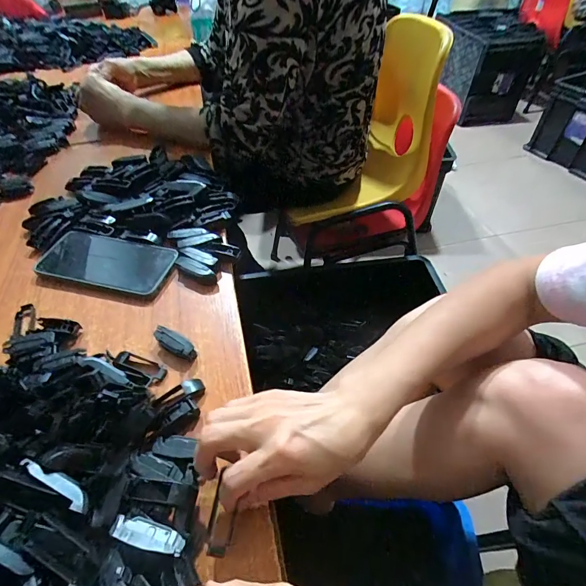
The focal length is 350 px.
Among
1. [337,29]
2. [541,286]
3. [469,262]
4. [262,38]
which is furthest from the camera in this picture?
[469,262]

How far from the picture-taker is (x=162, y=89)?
0.805 meters

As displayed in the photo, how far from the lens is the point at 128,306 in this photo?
400mm

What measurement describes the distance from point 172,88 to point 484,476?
94.1 centimetres

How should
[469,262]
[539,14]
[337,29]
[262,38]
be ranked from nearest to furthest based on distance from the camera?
[262,38] → [337,29] → [469,262] → [539,14]

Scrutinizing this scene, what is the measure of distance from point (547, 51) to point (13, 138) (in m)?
2.532

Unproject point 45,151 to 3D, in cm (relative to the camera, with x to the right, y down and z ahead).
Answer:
(-44.3, -25.3, 62.4)

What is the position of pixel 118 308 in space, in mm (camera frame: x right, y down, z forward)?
(-199, 18, 399)

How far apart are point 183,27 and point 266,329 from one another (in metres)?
1.215

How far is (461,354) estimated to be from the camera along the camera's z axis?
0.297 m

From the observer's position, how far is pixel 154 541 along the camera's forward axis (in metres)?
0.224

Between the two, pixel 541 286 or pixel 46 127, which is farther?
pixel 46 127

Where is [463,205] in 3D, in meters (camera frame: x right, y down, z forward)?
(0.656, -0.336, 1.339)

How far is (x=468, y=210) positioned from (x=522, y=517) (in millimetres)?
1280

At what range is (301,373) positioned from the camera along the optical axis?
30.81 inches

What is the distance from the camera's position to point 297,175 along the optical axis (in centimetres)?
73.2

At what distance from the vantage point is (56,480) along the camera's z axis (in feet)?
0.738

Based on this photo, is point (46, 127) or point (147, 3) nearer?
point (46, 127)

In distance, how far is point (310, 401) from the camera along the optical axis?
26.2cm

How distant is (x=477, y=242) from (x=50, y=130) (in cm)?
132.6

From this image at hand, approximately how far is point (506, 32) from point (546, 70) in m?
0.398

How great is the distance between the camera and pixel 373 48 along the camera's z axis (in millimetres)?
651
